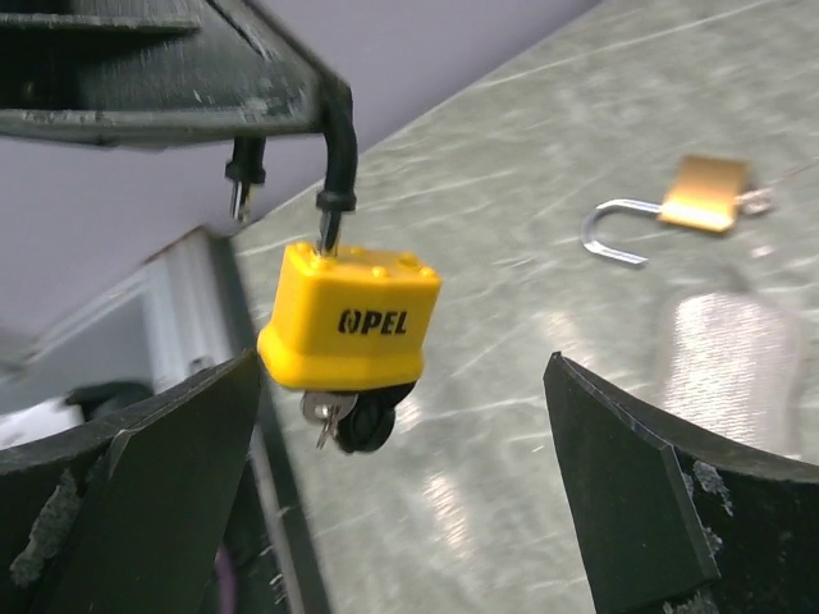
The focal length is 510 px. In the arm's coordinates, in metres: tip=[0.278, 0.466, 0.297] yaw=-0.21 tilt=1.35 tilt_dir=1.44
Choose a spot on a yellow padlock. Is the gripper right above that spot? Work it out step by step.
Yellow padlock: pixel (346, 331)
Going straight down, the gripper lands at: (400, 366)
Gap right in the picture ≈ -0.006 m
Gap up in the picture ≈ 0.002 m
Picture right, in the arm's axes = (cos(yaw), sin(yaw)) = (cos(-0.21), sin(-0.21)) = (0.978, -0.208)
Picture up, in the arm's axes = (-sin(yaw), cos(yaw)) = (0.208, 0.978)
Move = gap right × picture right + gap up × picture up = -0.006 × (0.978, -0.208) + 0.002 × (0.208, 0.978) = (-0.005, 0.003) m
Target = tip + move = (0.278, 0.466) + (-0.005, 0.003) = (0.273, 0.469) m
Distance to move = √((-0.005)² + 0.003²) = 0.006 m
Lined up (within 0.02 m)? 0.006 < 0.02, so yes
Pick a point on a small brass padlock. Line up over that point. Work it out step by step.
Small brass padlock: pixel (704, 198)
Going straight down, the gripper lands at: (400, 366)
Gap right in the picture ≈ 0.151 m
Gap up in the picture ≈ 0.211 m
Picture right, in the arm's axes = (cos(yaw), sin(yaw)) = (cos(-0.21), sin(-0.21)) = (0.978, -0.208)
Picture up, in the arm's axes = (-sin(yaw), cos(yaw)) = (0.208, 0.978)
Move = gap right × picture right + gap up × picture up = 0.151 × (0.978, -0.208) + 0.211 × (0.208, 0.978) = (0.192, 0.175) m
Target = tip + move = (0.278, 0.466) + (0.192, 0.175) = (0.470, 0.641) m
Distance to move = √(0.192² + 0.175²) = 0.260 m
Already lined up (within 0.02 m)? 0.260 ≥ 0.02, so no
